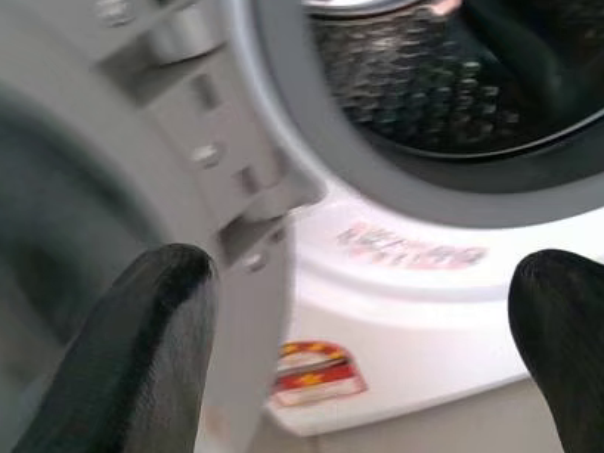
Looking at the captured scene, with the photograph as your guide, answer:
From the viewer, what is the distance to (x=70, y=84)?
216 mm

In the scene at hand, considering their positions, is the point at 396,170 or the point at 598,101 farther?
the point at 598,101

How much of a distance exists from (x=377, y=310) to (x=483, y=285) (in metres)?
0.081

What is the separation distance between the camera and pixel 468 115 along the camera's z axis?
1.921 feet

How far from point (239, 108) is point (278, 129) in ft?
0.115

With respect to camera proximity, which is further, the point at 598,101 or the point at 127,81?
the point at 598,101

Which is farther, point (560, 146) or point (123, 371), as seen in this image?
point (560, 146)

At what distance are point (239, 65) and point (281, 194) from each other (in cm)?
7.4

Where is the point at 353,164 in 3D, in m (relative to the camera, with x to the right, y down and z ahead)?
(0.029, -0.035, 0.340)

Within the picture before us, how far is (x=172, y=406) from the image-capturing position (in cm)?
7.5

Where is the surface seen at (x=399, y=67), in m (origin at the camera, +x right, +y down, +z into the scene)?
(0.109, -0.176, 0.669)

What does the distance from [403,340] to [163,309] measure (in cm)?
40.3

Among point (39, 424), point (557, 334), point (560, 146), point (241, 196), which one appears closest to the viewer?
point (39, 424)

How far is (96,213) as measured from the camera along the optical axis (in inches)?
9.24

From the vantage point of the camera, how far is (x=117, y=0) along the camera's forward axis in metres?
0.219

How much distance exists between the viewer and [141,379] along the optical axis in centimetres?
6.5

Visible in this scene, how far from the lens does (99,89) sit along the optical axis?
224 mm

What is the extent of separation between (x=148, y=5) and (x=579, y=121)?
353 millimetres

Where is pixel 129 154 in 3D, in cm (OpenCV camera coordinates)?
(-6.8, -2.8, 24.2)

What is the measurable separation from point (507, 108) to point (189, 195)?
40.2 centimetres

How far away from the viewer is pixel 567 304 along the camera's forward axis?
81 mm

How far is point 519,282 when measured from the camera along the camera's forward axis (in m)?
0.099

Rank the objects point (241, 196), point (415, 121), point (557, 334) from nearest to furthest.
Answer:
point (557, 334), point (241, 196), point (415, 121)
